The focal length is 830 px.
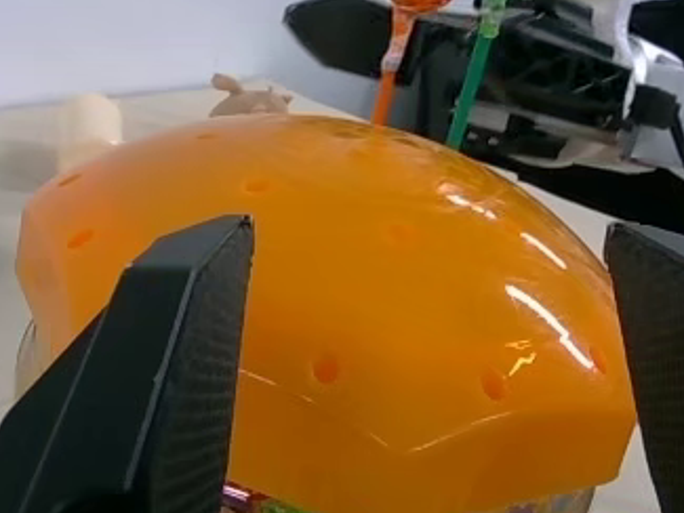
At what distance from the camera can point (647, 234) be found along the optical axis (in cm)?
9.4

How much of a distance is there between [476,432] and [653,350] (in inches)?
1.84

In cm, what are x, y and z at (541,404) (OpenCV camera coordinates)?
(3.5, 2.6, 14.5)

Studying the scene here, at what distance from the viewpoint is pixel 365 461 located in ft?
0.411

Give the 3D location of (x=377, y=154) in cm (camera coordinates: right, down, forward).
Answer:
(0.8, -2.4, 19.2)

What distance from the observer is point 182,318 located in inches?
2.86

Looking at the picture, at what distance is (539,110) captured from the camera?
0.283m

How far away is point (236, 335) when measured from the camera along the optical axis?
0.304ft

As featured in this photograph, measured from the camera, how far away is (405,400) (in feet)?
0.429

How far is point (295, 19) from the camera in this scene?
261mm

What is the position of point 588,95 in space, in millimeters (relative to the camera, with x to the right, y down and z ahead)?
(83, -55, 276)

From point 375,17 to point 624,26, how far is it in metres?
0.091

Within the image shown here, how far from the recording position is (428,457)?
12.6 centimetres

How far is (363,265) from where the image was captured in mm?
151

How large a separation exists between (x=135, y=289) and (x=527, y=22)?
23.1cm
